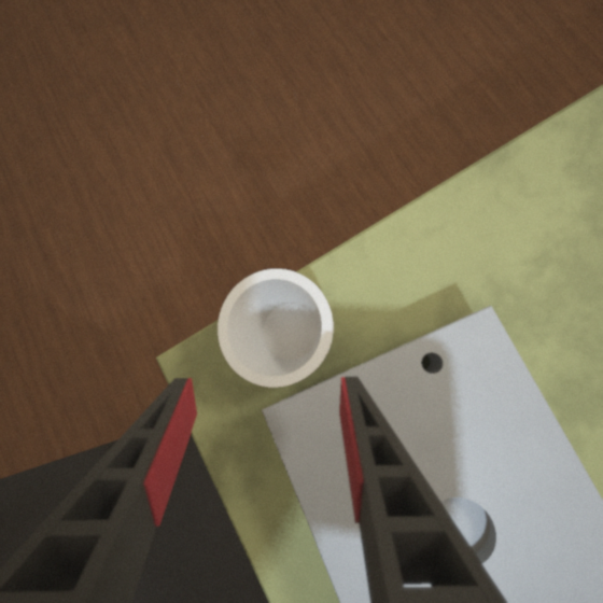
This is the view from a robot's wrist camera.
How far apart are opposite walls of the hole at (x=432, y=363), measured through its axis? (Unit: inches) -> 0.3
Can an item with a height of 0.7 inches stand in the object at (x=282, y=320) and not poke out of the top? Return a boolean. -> True
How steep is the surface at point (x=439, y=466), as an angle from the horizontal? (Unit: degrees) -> 0
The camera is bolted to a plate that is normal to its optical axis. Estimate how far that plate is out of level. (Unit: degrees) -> 13
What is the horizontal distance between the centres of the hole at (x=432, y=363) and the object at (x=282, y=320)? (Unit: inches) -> 2.6
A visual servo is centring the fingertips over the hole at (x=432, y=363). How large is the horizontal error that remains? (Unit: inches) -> 2.3
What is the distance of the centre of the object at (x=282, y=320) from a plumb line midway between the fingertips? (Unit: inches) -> 1.0
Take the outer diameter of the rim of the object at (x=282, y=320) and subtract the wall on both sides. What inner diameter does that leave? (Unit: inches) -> 1.6
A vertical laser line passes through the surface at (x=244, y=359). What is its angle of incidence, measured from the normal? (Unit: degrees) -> 83
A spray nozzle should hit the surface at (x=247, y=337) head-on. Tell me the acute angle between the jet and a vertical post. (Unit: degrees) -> 77
